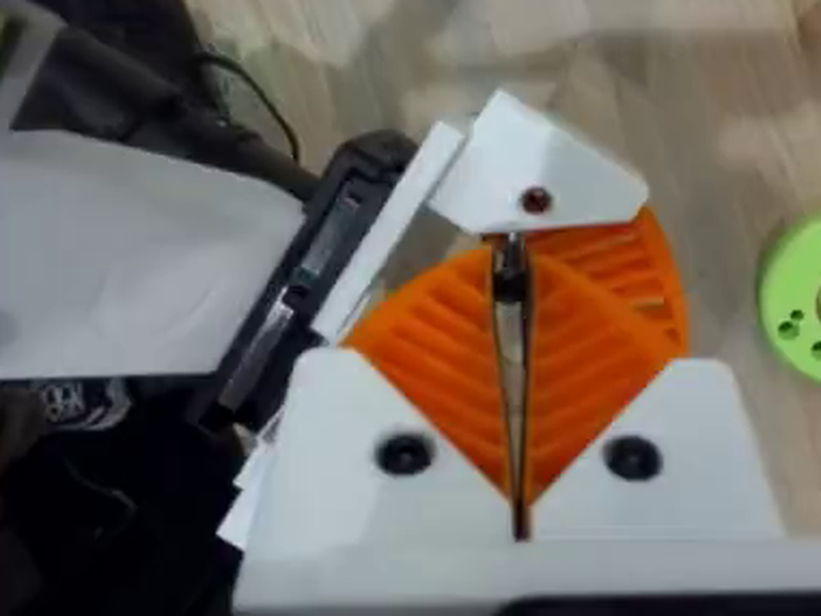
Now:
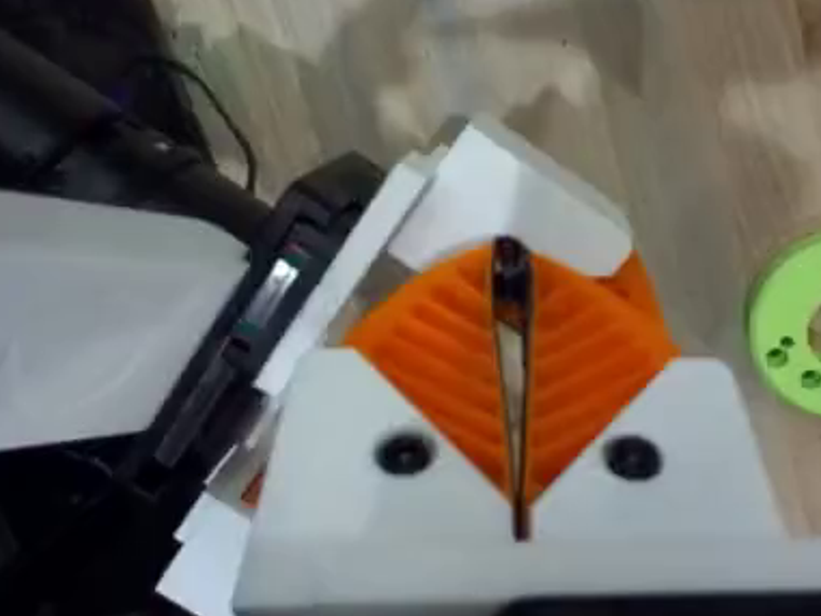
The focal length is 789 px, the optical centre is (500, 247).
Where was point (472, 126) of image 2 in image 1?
[502, 90]
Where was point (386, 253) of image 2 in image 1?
[428, 205]
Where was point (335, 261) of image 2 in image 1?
[380, 215]
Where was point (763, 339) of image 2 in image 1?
[774, 313]
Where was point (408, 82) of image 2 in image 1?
[431, 85]
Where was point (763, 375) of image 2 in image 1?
[775, 347]
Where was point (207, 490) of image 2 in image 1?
[260, 443]
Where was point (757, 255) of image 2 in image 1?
[765, 235]
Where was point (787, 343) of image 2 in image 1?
[797, 316]
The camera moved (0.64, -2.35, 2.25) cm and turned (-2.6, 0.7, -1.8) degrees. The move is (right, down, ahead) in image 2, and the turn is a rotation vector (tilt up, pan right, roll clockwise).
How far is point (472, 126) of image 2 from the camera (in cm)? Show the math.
In image 1: (502, 90)
Lens distortion: small
Without the rotation = (502, 90) rotated by (2.6, -0.7, 1.8) degrees = (498, 52)
Shift in y = 52 - 126 = -74 px
Pixels from centre = 52 - 247 = -195 px
Depth = (focal length * move down - pixels from centre * move ahead) / shift = (789 * (-2.35) - (-195) * 2.25) / (-74) = (-1854.15 - (-438.75)) / (-74) = -1415.4 / (-74) = 19.1 cm
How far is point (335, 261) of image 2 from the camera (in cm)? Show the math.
In image 1: (380, 215)
Lens distortion: small
Without the rotation = (380, 215) rotated by (2.6, -0.7, 1.8) degrees = (371, 175)
Shift in y = 175 - 261 = -86 px
Pixels from centre = 175 - 247 = -72 px
Depth = (focal length * move down - pixels from centre * move ahead) / shift = (789 * (-2.35) - (-72) * 2.25) / (-86) = (-1854.15 - (-162)) / (-86) = -1692.15 / (-86) = 19.7 cm
